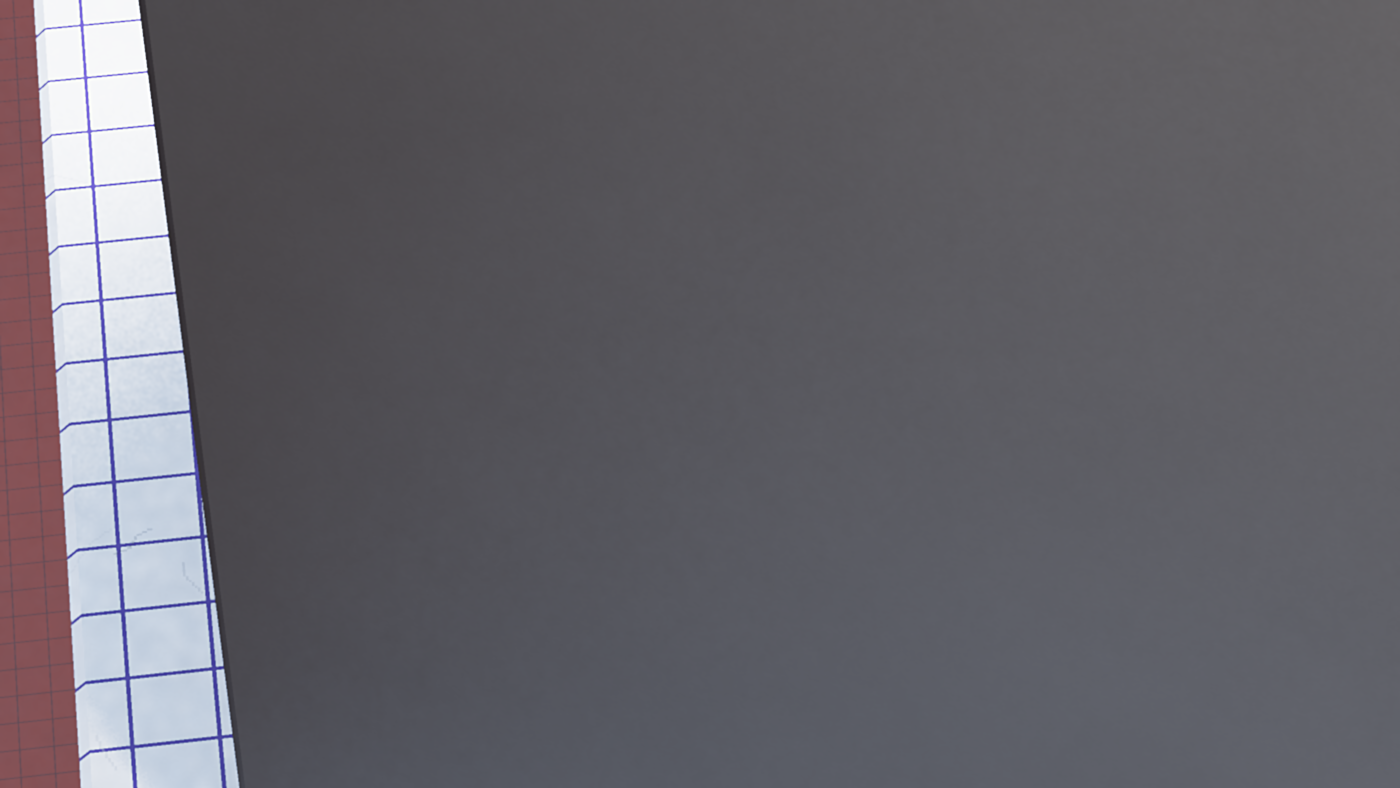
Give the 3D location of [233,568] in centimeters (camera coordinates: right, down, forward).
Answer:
(-7.0, 2.6, 64.7)

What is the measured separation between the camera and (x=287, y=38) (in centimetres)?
55.7

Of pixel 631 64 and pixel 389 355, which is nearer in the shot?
pixel 631 64

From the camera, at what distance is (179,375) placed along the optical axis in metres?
0.806

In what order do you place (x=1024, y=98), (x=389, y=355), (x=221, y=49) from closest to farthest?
1. (x=1024, y=98)
2. (x=221, y=49)
3. (x=389, y=355)

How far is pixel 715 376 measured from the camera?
580mm

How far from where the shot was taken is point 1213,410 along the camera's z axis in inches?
21.87

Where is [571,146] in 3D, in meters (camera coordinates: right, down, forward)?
(-0.017, -0.032, 0.555)

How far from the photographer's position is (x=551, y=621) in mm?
632

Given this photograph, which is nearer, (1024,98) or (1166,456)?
(1024,98)

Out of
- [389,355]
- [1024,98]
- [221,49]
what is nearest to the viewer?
[1024,98]

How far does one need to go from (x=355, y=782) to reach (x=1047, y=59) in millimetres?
214

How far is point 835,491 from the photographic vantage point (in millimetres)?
590

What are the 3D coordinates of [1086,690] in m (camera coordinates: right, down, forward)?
(0.055, 0.042, 0.606)

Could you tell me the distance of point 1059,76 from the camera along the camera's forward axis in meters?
0.520

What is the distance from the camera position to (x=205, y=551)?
778 mm

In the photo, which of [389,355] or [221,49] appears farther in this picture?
[389,355]

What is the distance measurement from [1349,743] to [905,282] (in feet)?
0.325

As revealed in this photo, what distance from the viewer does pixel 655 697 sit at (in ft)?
2.094

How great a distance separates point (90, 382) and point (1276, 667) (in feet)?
0.960

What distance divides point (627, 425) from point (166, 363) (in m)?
0.233

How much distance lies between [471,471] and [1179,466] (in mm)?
107

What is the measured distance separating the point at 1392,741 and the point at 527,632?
0.129 meters
